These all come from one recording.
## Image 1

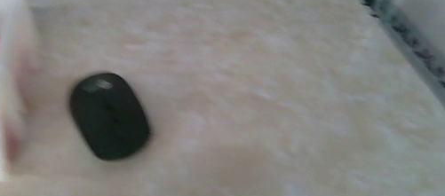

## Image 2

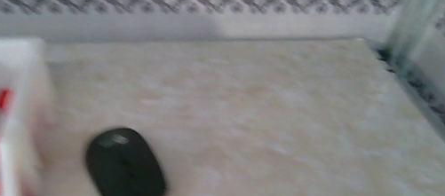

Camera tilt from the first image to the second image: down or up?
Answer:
up
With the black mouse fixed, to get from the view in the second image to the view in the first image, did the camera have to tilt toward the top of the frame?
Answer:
no
